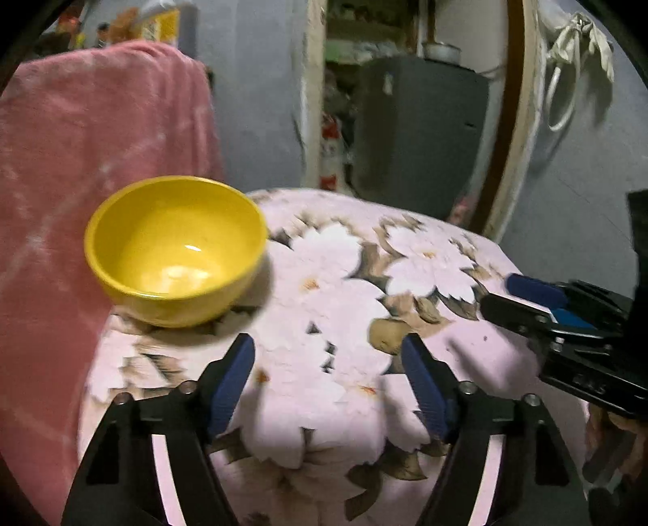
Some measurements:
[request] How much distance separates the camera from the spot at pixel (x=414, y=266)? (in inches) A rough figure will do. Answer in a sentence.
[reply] The camera sees the spot at pixel (x=414, y=266) at a depth of 9 inches.
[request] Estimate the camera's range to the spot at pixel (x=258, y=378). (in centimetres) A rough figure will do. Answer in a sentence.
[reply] The depth of the spot at pixel (x=258, y=378) is 15 centimetres.
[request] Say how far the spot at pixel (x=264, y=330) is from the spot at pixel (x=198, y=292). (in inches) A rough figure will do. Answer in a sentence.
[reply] The vector from the spot at pixel (x=264, y=330) to the spot at pixel (x=198, y=292) has a length of 3 inches.
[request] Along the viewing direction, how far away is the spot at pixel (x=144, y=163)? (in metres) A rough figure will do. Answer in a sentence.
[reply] The z-distance from the camera to the spot at pixel (x=144, y=163) is 0.20 metres.
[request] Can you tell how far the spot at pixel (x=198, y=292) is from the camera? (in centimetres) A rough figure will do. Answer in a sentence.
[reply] From the lens, the spot at pixel (x=198, y=292) is about 12 centimetres away.
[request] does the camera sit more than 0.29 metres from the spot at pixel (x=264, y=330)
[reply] No
